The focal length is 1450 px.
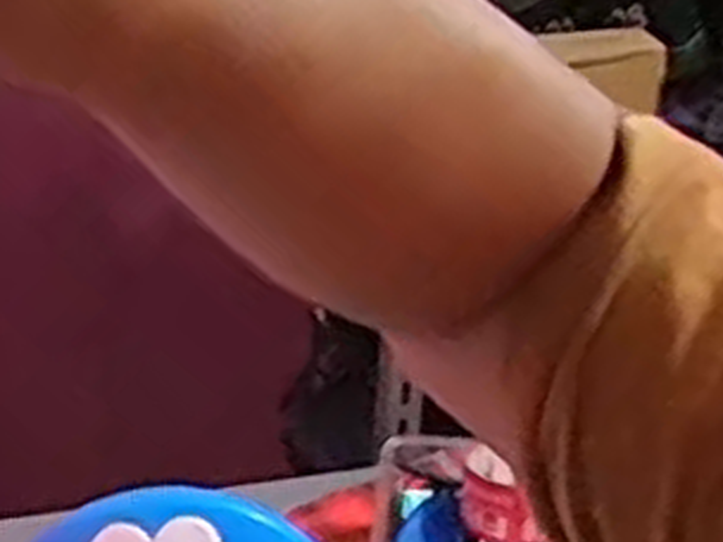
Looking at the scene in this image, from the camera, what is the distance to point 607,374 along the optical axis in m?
0.336

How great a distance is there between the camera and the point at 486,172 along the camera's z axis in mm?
353

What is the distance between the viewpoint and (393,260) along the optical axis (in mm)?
356

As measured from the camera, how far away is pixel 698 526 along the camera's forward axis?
33.3 centimetres

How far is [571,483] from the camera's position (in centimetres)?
35.0

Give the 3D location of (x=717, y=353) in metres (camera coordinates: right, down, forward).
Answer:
(0.083, 0.019, 0.334)

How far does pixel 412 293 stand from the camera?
36.6 cm

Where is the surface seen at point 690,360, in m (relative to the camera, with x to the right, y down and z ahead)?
(0.077, 0.021, 0.333)

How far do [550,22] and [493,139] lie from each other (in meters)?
1.137

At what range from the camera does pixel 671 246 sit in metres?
0.353

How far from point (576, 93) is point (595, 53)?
1.053m

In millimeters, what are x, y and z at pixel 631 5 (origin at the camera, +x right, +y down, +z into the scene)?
(276, -271, 1470)

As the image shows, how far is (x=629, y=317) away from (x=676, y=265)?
2.2cm

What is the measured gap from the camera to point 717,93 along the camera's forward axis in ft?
5.091

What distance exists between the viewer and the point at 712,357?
1.096 ft
